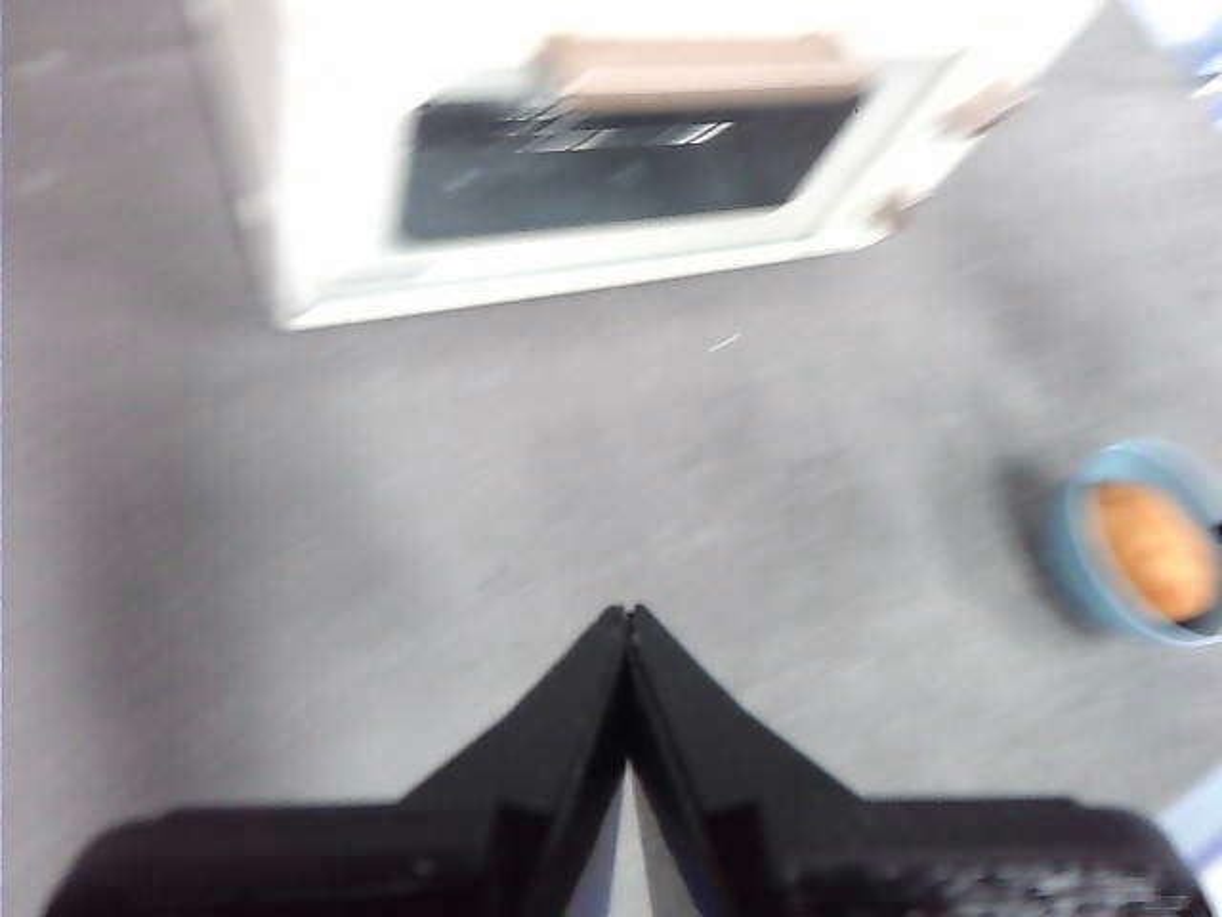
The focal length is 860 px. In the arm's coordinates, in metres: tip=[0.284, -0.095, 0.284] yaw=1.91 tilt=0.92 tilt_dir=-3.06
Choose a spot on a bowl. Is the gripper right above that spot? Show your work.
Bowl: at (1068, 556)
Spot straight below the gripper: (419, 860)
Offset right in the picture ~ 0.341 m
Offset up in the picture ~ 0.161 m
Picture right, in the arm's axes = (cos(yaw), sin(yaw)) = (cos(1.91), sin(1.91)) = (-0.333, 0.943)
Picture up, in the arm's axes = (-sin(yaw), cos(yaw)) = (-0.943, -0.333)
Move = offset right * picture right + offset up * picture up = 0.341 * (-0.333, 0.943) + 0.161 * (-0.943, -0.333) = (-0.265, 0.268) m
New position = tip + move = (0.284, -0.095) + (-0.265, 0.268) = (0.019, 0.173) m
Length of the move = sqrt((-0.265)**2 + 0.268**2) = 0.377 m
Lined up (within 0.02 m)? 0.377 >= 0.02, so no
